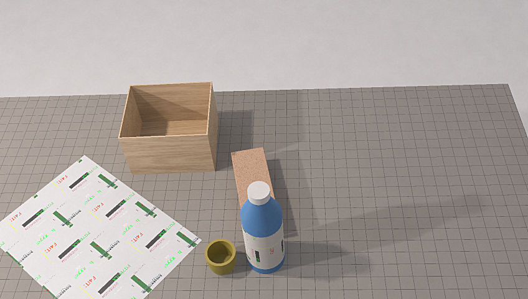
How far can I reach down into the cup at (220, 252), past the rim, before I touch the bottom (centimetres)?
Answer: 3.3cm
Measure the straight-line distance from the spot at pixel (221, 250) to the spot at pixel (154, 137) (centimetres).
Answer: 21.4cm
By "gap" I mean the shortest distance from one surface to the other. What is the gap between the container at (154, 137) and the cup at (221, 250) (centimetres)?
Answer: 16.0cm
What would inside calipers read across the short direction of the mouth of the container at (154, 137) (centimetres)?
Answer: 12.3cm
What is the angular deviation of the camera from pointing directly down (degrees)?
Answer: 40 degrees
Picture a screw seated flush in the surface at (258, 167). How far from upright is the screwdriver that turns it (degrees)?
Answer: 0 degrees
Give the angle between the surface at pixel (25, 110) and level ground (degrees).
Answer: 0 degrees
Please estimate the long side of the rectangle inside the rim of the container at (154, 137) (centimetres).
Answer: 14.3cm
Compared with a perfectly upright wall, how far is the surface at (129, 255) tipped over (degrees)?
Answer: 90 degrees
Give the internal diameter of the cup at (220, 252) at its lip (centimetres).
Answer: 3.9cm
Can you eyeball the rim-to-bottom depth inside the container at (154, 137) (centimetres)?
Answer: 9.5cm
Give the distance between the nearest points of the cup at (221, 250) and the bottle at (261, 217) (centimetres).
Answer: 1.5cm
